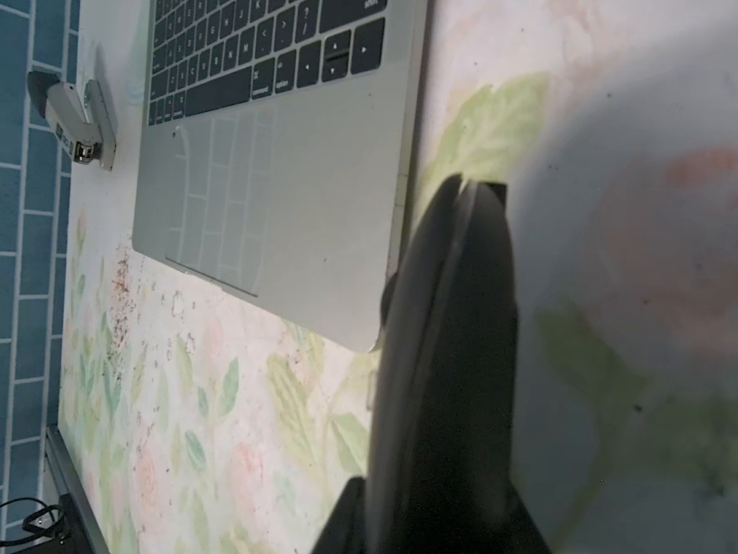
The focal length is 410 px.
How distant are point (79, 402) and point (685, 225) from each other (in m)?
0.67

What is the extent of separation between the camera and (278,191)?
202 millimetres

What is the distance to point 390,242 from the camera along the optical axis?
0.14 m

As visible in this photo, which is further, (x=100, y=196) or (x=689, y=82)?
(x=100, y=196)

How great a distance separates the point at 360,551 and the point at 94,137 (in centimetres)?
53.9

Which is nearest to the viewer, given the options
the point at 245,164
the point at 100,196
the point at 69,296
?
the point at 245,164

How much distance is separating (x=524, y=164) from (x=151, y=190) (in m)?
0.32

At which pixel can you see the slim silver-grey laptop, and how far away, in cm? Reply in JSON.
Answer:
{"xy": [269, 179], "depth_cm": 20.9}

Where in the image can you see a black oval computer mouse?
[446, 320]

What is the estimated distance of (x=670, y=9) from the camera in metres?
0.08

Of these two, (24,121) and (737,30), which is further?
(24,121)

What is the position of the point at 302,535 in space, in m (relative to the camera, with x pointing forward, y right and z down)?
(0.197, -0.028, 0.108)

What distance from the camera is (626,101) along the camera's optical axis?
91 mm

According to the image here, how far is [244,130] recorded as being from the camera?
0.754 ft

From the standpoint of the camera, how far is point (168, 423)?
33.7 centimetres

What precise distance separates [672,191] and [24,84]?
0.86m

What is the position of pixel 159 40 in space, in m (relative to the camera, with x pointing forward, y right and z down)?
(0.345, -0.166, -0.177)

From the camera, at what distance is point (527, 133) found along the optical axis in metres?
0.11

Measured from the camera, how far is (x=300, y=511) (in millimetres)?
199

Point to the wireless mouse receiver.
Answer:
(40, 86)
